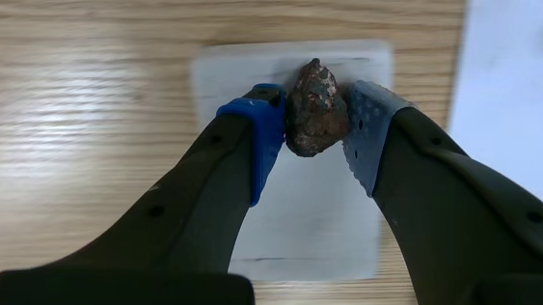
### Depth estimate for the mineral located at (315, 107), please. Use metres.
0.119 metres

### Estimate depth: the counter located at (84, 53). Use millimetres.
124 millimetres

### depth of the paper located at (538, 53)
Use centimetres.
11.9 centimetres

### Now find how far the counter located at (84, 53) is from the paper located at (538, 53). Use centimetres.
14.7 centimetres

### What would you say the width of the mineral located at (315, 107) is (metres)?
0.020 metres

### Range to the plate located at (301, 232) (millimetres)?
138 millimetres

